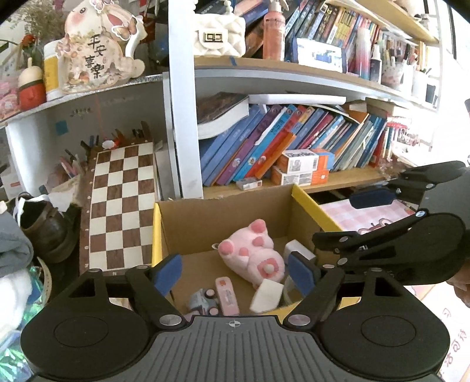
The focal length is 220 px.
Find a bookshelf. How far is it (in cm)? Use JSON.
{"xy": [354, 177], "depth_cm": 59.7}
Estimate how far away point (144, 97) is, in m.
0.553
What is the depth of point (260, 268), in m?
0.295
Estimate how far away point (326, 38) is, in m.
0.404
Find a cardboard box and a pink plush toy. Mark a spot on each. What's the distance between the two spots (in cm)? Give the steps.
Cardboard box: pixel (293, 161), depth: about 48.4 cm
Pink plush toy: pixel (247, 252), depth: about 31.1 cm
Gap across the image: about 20.2 cm
Depth gap = 48.4 - 31.1 = 17.3 cm
Total distance = sqrt(gap across the image^2 + depth gap^2) = sqrt(20.2^2 + 17.3^2) = 26.6 cm
